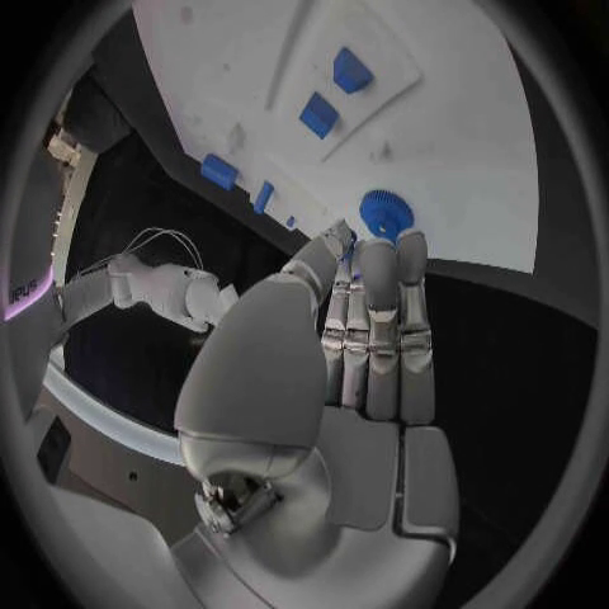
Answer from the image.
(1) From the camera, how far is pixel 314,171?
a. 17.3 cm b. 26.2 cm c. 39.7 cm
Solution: a
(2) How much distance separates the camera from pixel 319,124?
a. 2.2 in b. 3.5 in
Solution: b
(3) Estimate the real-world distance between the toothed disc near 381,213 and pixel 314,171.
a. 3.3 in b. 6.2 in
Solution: a
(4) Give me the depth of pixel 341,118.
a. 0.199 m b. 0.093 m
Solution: b
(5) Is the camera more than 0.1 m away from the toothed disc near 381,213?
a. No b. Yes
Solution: b
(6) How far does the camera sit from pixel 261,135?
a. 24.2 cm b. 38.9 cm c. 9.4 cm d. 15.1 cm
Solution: d
